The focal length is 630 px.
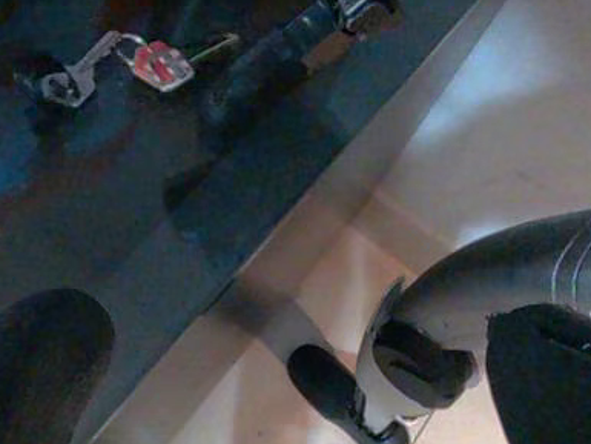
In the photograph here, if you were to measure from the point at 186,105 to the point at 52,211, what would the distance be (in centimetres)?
7.6

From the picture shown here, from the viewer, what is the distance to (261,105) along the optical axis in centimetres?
28.6

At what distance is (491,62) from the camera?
66.1cm

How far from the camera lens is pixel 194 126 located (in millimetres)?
278

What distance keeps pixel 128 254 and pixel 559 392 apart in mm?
192

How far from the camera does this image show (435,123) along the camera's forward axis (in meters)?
0.777

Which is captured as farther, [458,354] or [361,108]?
[458,354]

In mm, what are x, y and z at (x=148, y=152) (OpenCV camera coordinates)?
(-64, -30, 270)

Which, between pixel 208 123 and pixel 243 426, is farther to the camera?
pixel 243 426

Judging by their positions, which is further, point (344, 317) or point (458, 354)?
point (344, 317)

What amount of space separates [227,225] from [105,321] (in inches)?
6.39

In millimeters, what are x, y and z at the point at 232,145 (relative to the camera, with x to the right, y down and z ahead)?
(-28, -33, 276)

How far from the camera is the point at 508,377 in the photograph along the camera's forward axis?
0.097 meters

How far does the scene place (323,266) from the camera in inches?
32.72

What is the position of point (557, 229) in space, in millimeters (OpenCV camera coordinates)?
(160, 6, 402)

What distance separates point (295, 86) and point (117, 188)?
0.093 metres

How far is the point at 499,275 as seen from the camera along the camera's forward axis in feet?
1.417

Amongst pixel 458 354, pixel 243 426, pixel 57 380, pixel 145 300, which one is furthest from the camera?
pixel 243 426

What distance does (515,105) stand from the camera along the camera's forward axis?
26.92 inches

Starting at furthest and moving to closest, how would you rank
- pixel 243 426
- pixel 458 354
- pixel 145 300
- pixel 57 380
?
pixel 243 426
pixel 458 354
pixel 145 300
pixel 57 380

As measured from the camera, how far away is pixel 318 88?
293mm

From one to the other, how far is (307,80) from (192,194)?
0.253ft

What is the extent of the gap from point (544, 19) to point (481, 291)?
0.301 metres
